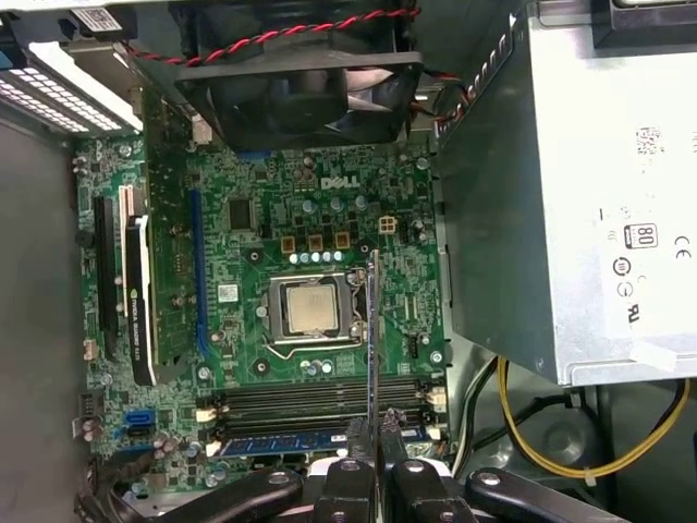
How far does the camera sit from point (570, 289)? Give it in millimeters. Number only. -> 154
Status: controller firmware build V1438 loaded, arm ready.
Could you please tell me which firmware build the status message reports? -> The status message reports firmware build V1438.
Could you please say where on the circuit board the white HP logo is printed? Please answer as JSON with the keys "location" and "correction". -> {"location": null, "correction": "The white logo printed on the circuit board reads DELL, not HP; it is near the top of the board, below the fan."}
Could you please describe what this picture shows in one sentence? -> The picture looks down into an open desktop computer, with a green circuit board, a black fan at the top, a silver power supply on the right and a black gripper reaching in from the bottom.
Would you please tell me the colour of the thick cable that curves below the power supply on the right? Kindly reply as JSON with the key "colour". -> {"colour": "yellow"}
